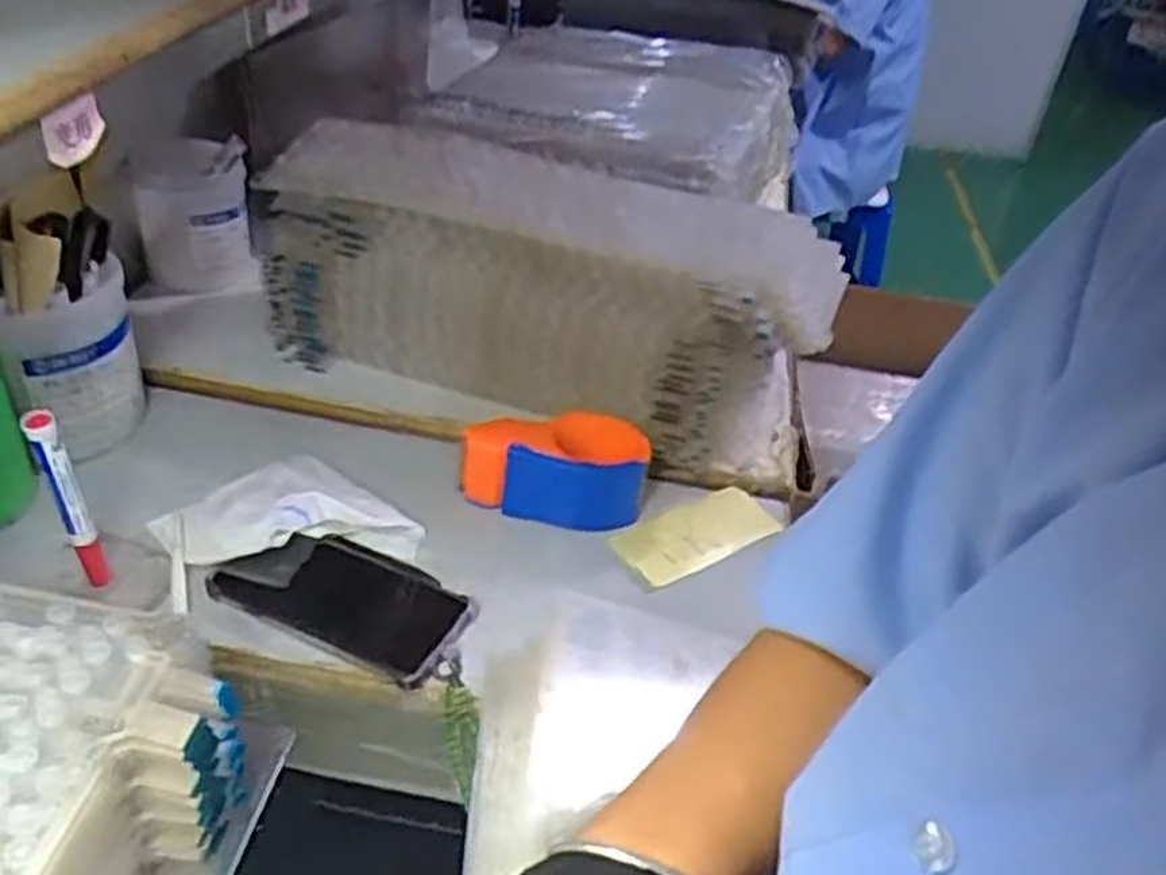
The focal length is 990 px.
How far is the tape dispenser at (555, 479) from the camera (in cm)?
76.4
